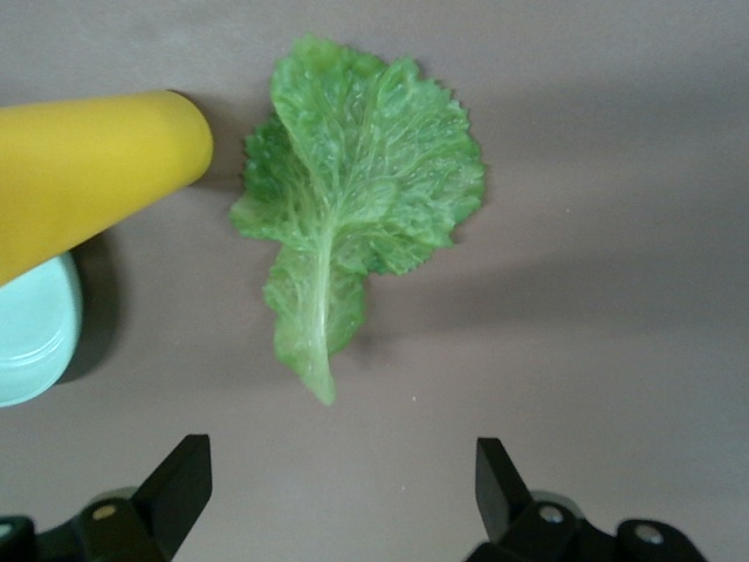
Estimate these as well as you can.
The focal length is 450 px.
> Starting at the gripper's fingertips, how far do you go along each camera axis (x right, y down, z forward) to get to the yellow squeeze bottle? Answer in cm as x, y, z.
[-8.2, -9.5, -1.7]
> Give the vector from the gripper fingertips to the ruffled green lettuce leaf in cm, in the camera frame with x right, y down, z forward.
[0.1, -9.9, 5.2]
